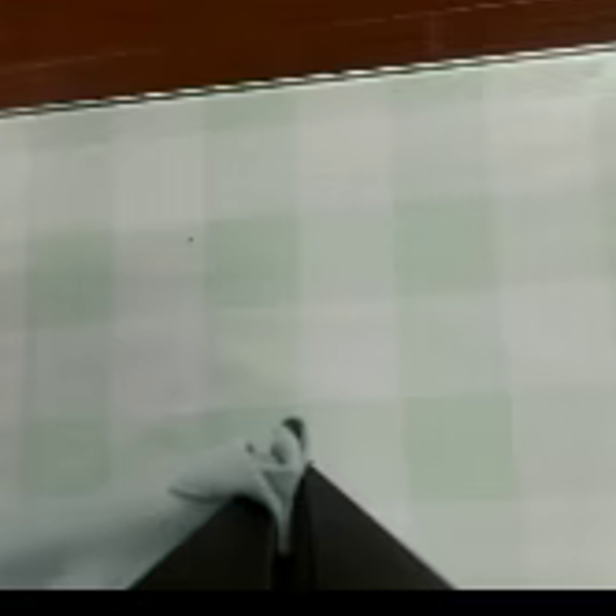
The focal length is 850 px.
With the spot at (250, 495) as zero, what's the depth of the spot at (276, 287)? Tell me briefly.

That's about 17.4 cm.

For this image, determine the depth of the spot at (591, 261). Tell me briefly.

Close to 33.5 cm.

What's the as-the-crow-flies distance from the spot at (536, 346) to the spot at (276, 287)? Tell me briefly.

I'd say 10.4 cm.

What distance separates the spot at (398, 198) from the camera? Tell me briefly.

35.0 cm.

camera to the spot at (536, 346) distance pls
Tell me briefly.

Depth: 32.7 cm.

